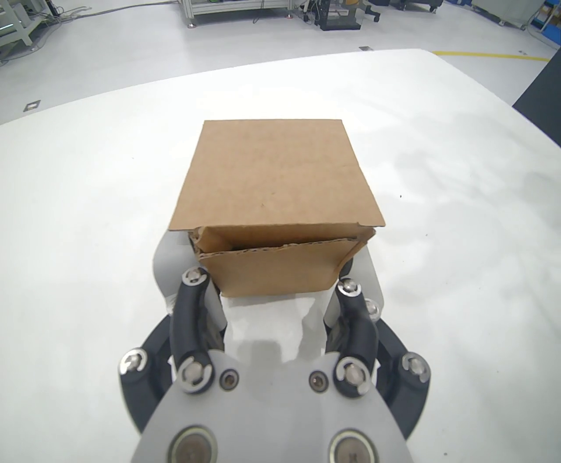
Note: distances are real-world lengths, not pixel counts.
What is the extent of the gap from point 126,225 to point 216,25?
9.788 ft

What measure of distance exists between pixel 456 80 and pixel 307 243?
479 millimetres

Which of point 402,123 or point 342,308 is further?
point 402,123

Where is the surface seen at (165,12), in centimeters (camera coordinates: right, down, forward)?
(-135.2, -276.1, 235.3)

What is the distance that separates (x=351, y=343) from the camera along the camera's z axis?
0.223 feet

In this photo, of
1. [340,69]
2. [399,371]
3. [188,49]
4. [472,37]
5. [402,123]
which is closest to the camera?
[399,371]

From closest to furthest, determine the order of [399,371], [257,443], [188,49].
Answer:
[257,443]
[399,371]
[188,49]

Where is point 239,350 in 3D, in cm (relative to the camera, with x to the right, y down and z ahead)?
(-2.3, 7.7, 13.7)

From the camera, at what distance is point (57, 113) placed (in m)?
0.27

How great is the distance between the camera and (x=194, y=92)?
292 mm

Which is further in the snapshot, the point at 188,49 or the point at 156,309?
the point at 188,49

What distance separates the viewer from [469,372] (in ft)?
0.43

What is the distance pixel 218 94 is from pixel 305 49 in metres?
2.18

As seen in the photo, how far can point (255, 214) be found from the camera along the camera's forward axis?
8.3 cm

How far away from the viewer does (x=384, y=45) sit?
1.99 metres

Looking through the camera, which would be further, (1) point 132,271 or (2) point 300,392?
(1) point 132,271

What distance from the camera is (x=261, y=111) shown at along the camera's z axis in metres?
0.27

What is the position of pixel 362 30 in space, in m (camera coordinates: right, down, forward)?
(0.985, -2.265, 2.168)

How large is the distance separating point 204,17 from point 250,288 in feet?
11.13

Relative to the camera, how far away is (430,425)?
116 millimetres

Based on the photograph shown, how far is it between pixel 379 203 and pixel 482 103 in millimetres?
307

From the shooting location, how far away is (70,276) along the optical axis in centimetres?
15.8

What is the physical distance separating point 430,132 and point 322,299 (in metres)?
0.26
